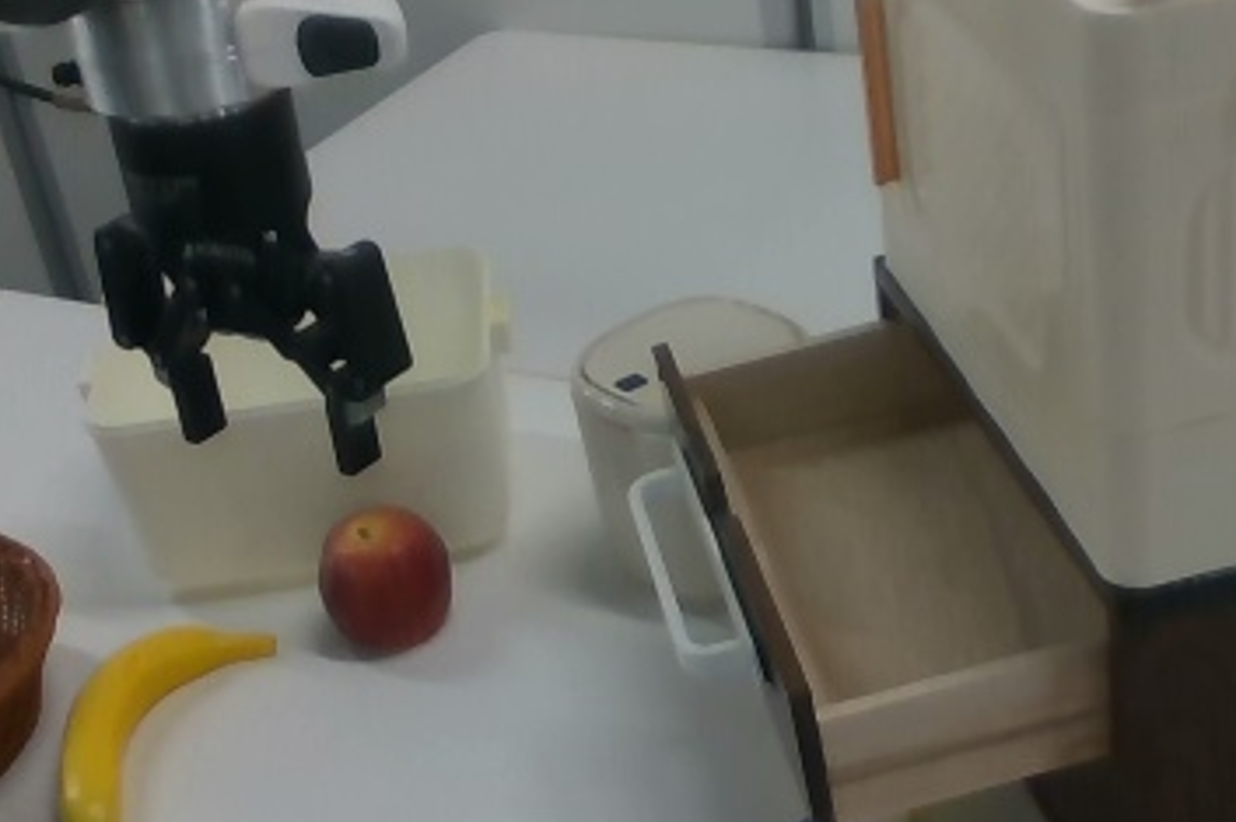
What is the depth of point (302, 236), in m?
0.88
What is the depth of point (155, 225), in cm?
86.3
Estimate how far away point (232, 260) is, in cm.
88.9
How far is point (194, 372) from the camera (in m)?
0.95
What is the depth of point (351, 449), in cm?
91.4
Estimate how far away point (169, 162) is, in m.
0.84
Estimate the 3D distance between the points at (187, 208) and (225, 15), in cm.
8.1
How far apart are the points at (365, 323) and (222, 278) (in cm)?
7.2
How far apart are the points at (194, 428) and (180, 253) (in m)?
0.09
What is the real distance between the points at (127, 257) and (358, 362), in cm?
13.0
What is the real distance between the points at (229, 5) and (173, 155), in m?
0.07
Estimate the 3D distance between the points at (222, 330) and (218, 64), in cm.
13.3
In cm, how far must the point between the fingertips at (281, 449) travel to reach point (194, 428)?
4.5
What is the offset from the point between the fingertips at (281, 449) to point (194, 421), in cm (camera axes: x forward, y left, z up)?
1.1, 4.2, 1.3
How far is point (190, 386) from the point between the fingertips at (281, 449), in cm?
5.1
